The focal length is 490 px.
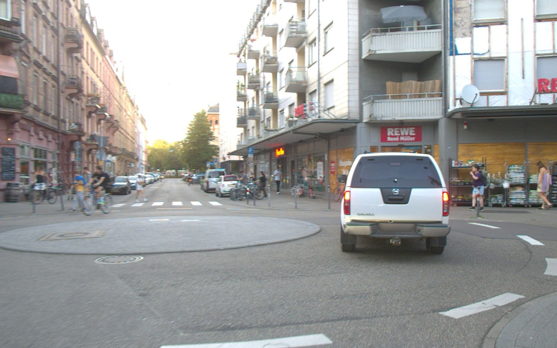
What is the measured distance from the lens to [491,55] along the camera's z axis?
2027 centimetres

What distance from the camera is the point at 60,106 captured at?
36.5 m

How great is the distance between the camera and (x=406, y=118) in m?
21.2

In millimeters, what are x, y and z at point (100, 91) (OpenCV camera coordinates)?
(-20822, -9172, 57912)

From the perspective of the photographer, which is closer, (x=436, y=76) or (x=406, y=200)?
(x=406, y=200)

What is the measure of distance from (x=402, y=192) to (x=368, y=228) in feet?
2.58

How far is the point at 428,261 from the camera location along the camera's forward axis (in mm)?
8150

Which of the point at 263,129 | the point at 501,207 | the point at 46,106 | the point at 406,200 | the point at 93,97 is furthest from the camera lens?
the point at 93,97

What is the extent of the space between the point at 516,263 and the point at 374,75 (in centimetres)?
1570

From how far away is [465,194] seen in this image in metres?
20.2

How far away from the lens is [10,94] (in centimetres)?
2516

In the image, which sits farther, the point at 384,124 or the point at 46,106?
the point at 46,106

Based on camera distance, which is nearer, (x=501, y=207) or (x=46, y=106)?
(x=501, y=207)

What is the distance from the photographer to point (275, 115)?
3929 cm

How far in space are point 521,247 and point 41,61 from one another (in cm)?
3078

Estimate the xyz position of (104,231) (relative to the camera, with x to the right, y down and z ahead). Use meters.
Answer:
(-4.05, 1.28, 11.53)

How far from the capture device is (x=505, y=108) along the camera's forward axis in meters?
18.2

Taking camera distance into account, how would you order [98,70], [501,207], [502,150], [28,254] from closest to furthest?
1. [28,254]
2. [501,207]
3. [502,150]
4. [98,70]

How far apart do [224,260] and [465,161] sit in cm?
1514

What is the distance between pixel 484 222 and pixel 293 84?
1703 centimetres

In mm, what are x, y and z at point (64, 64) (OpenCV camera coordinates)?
(-16482, -8038, 38078)

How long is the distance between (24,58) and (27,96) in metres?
3.02

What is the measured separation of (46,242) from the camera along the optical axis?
10269 mm
